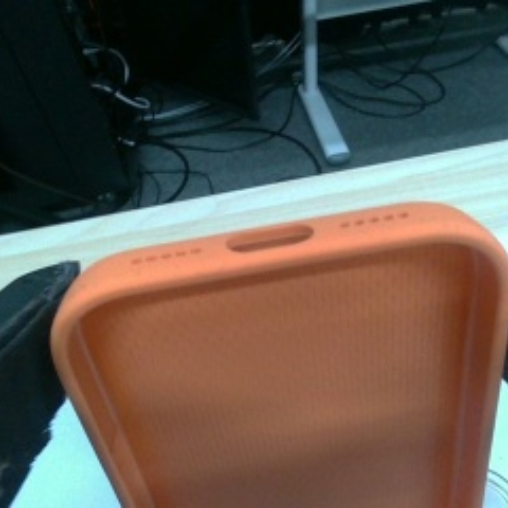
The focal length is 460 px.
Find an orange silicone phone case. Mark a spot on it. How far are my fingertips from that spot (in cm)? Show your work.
Where the fingertips would meet: at (288, 284), depth ≈ 11.4 cm
Orange silicone phone case: at (278, 354), depth ≈ 7.6 cm
Forward = object depth - fingertip depth = 7.6 - 11.4 = -3.8 cm
Right of the fingertips ≈ -0.5 cm
Down from the fingertips ≈ 0.9 cm
Distance = sqrt(forward^2 + right^2 + down^2) = sqrt((-3.8)^2 + (-0.5)^2 + 0.9^2) = 3.9 cm
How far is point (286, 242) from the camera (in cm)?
6.5
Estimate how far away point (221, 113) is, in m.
1.556
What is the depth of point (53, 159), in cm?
113.4
